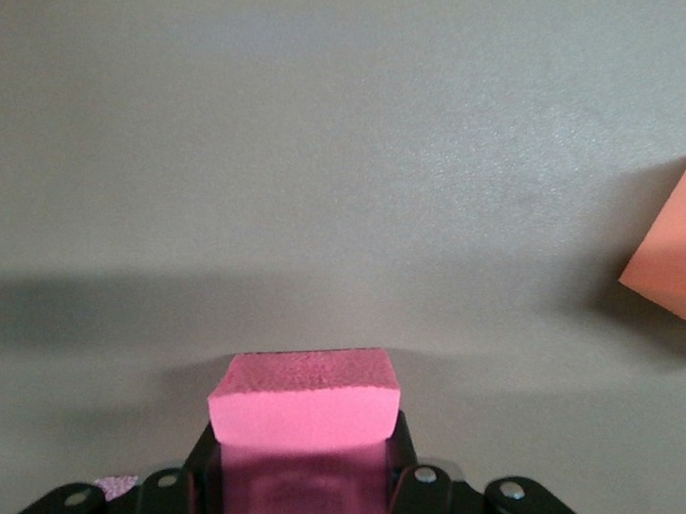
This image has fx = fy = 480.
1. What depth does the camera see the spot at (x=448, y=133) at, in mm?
191 mm, roughly.
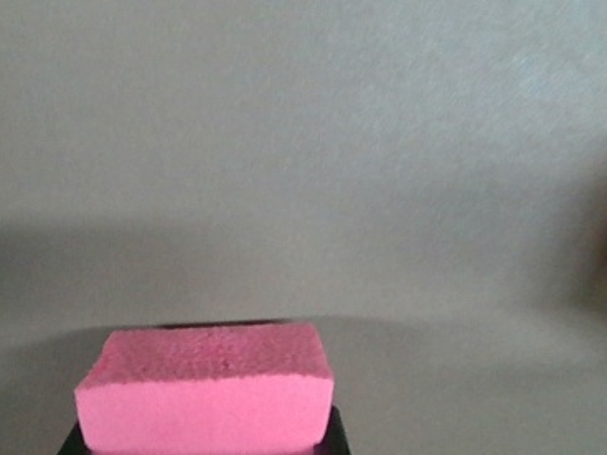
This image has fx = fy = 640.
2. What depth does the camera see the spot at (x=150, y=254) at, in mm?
207 mm, roughly.
